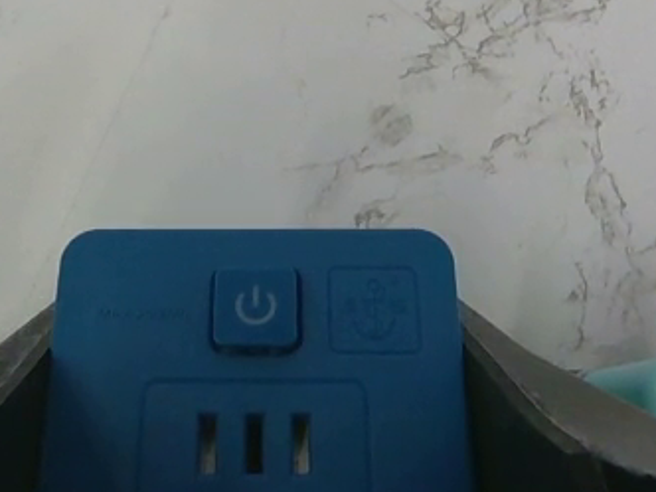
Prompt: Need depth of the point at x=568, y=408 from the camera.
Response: 93 mm.

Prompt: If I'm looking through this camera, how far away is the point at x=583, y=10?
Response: 248 mm.

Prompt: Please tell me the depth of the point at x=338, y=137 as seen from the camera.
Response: 233 mm.

